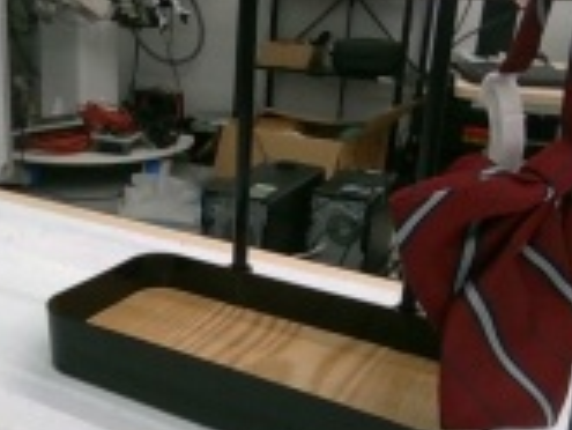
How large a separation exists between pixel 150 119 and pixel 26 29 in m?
0.627

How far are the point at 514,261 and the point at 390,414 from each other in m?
0.087

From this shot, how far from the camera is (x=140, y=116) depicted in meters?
3.262

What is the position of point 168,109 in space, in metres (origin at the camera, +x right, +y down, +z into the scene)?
(-0.523, -0.461, 3.321)

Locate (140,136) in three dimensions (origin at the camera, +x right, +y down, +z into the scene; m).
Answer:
(-0.593, -0.315, 3.042)

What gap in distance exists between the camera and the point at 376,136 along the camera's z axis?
2766mm

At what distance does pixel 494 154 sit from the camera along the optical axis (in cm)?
28.7

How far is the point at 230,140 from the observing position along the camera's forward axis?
9.372ft

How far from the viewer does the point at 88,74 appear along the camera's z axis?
3065 mm

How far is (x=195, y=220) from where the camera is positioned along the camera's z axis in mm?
2669

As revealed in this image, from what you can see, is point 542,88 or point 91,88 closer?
point 542,88

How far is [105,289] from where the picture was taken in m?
0.377

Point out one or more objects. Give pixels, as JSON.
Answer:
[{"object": "stand", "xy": [279, 376]}]

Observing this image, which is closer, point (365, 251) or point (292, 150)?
point (365, 251)

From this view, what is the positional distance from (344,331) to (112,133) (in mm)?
2752

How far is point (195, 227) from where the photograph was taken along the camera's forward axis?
2.627 m

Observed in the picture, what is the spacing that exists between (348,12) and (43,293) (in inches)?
119.11

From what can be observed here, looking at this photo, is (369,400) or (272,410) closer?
(272,410)
